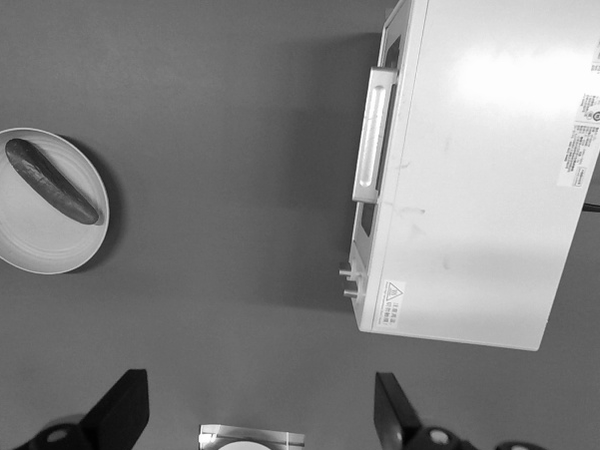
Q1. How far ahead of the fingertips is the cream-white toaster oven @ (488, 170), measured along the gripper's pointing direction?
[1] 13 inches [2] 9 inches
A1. [2]

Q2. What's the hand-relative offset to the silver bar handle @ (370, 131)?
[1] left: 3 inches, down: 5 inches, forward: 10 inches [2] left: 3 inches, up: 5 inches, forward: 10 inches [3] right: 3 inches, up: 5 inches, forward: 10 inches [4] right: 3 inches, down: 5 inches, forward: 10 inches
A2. [3]

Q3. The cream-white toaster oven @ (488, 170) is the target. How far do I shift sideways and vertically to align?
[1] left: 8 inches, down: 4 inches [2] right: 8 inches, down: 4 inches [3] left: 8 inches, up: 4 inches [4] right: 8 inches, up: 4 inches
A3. [4]

